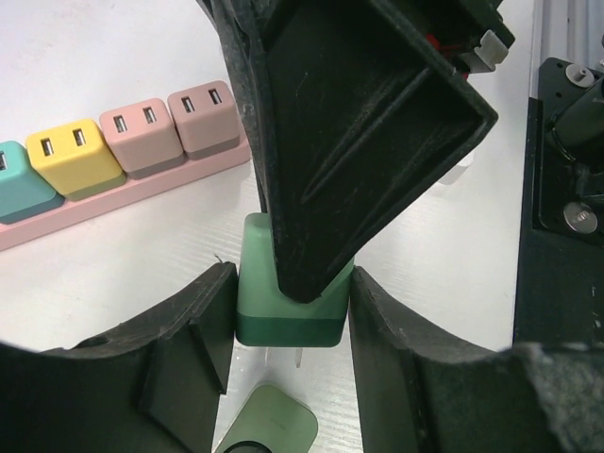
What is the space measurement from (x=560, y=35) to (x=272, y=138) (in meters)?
0.458

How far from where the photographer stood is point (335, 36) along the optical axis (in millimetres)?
92

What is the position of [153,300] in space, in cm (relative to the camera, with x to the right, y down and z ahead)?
(-10.7, 4.9, 25.8)

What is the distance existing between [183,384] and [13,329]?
0.233 metres

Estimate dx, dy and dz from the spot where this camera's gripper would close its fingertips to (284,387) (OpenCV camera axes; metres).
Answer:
(-0.010, 0.090, 0.098)

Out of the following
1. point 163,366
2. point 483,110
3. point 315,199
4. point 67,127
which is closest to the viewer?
point 163,366

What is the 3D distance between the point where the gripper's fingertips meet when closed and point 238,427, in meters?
0.121

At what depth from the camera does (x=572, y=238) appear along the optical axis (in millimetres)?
310

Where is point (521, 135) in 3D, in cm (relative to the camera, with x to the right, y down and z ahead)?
(20.4, -9.0, 34.7)

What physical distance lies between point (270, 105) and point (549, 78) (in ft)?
1.283

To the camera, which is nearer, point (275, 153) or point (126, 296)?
point (275, 153)

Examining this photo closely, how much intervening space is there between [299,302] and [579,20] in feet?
1.646

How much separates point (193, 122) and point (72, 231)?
12.7cm

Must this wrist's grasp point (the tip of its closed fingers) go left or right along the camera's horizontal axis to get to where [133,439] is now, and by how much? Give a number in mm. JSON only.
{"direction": "left", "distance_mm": 26}

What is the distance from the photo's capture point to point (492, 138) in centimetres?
34.1

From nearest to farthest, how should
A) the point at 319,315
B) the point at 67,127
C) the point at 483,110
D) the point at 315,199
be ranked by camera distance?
the point at 483,110 → the point at 315,199 → the point at 319,315 → the point at 67,127

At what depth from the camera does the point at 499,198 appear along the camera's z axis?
319 mm

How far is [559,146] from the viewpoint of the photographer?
1.086 feet

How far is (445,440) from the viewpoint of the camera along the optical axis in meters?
0.054

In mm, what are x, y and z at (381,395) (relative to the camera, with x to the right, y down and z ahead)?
(17, 37, 83)

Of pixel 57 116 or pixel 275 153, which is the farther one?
pixel 57 116

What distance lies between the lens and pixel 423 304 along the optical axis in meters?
0.278

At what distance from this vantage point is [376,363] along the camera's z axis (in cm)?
8.9

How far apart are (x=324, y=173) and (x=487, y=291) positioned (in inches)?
9.28

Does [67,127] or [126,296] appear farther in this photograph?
[126,296]

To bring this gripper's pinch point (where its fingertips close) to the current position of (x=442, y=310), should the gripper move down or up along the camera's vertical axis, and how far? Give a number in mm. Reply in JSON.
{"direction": "down", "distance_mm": 44}

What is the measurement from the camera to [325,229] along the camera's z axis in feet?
0.372
